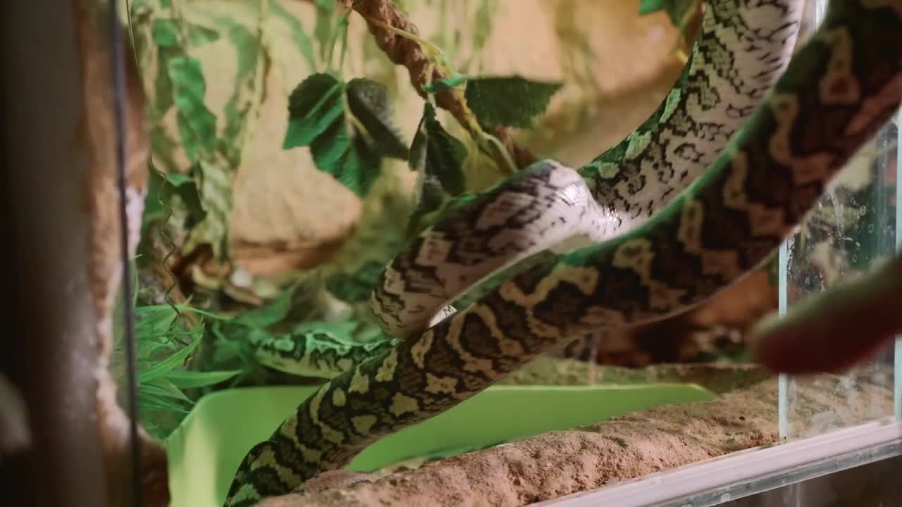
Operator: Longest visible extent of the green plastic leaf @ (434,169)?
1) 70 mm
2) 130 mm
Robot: 1)
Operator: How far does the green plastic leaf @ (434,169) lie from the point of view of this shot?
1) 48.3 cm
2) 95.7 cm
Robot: 1)
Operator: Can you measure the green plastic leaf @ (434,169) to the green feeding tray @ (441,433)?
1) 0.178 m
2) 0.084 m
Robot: 1)
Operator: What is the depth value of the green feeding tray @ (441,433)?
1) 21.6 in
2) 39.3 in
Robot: 1)
